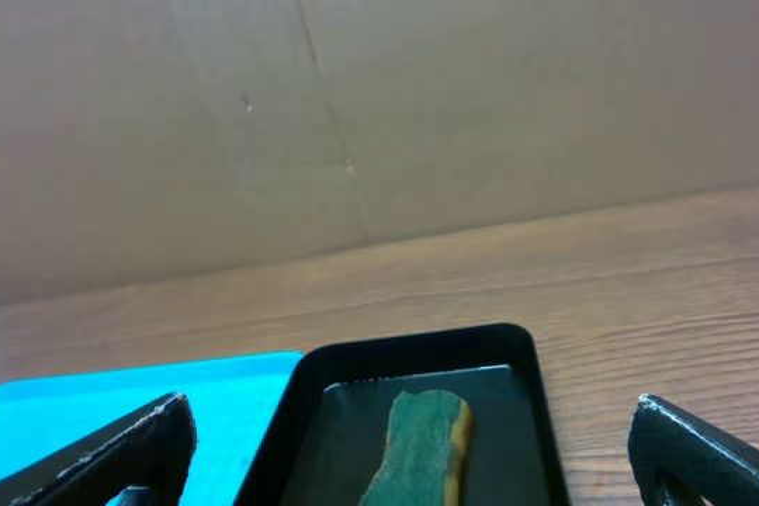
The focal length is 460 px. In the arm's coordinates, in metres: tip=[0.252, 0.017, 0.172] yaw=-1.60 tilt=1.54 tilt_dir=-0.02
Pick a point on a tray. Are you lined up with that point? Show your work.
Tray: pixel (318, 458)
Going straight down, the gripper lands: below the picture
Offset right in the picture ~ -0.109 m
Offset up in the picture ~ 0.154 m
Picture right, in the arm's axes = (cos(yaw), sin(yaw)) = (cos(-1.60), sin(-1.60)) = (-0.029, -1.000)
Picture up, in the arm's axes = (-sin(yaw), cos(yaw)) = (1.000, -0.029)
Move = offset right * picture right + offset up * picture up = -0.109 * (-0.029, -1.000) + 0.154 * (1.000, -0.029) = (0.157, 0.105) m
Goal = tip + move = (0.252, 0.017) + (0.157, 0.105) = (0.409, 0.122) m
Distance to move = sqrt(0.157**2 + 0.105**2) = 0.189 m
Lined up (within 0.02 m)? 0.189 >= 0.02, so no
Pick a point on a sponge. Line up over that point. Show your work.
Sponge: pixel (430, 416)
Going straight down, the gripper lands: below the picture
Offset right in the picture ~ -0.021 m
Offset up in the picture ~ 0.150 m
Picture right, in the arm's axes = (cos(yaw), sin(yaw)) = (cos(-1.60), sin(-1.60)) = (-0.029, -1.000)
Picture up, in the arm's axes = (-sin(yaw), cos(yaw)) = (1.000, -0.029)
Move = offset right * picture right + offset up * picture up = -0.021 * (-0.029, -1.000) + 0.150 * (1.000, -0.029) = (0.151, 0.017) m
Goal = tip + move = (0.252, 0.017) + (0.151, 0.017) = (0.403, 0.034) m
Distance to move = sqrt(0.151**2 + 0.017**2) = 0.152 m
Lined up already (within 0.02 m)? 0.152 >= 0.02, so no
